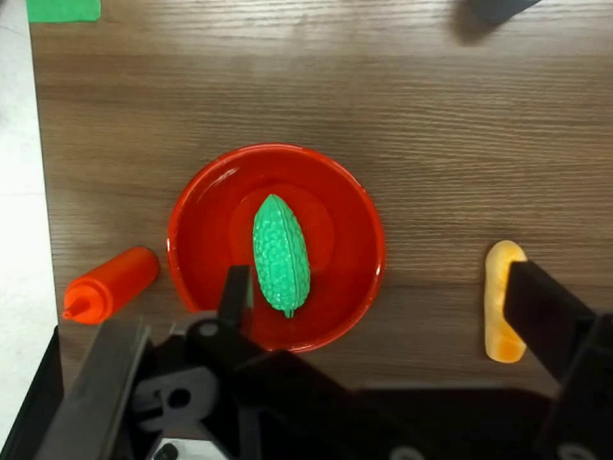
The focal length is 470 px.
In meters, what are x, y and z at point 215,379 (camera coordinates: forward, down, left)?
(0.104, 0.033, 0.020)

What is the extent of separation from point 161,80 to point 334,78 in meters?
0.138

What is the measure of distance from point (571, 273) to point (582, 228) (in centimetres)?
3.8

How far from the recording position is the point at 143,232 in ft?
1.313

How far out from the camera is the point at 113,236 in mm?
403

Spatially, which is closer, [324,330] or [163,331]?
[324,330]

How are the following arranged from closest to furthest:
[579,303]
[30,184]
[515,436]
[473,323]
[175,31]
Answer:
[515,436] → [579,303] → [175,31] → [473,323] → [30,184]

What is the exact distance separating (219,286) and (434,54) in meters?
0.247

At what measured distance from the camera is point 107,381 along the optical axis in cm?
9.4

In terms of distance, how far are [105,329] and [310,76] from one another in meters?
0.297

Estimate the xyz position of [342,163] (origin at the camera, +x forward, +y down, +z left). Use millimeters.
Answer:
(377, -53, -29)

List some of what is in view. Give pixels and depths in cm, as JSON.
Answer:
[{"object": "bowl", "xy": [350, 240], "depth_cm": 37.1}, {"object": "red squeeze bottle", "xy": [121, 278], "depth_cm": 34.1}]

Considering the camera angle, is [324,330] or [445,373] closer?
[324,330]

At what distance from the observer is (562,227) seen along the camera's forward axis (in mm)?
376

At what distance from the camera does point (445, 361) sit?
0.408 metres

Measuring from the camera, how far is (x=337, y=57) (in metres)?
0.362

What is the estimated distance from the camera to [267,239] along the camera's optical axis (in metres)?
0.351

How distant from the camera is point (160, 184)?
1.281 ft
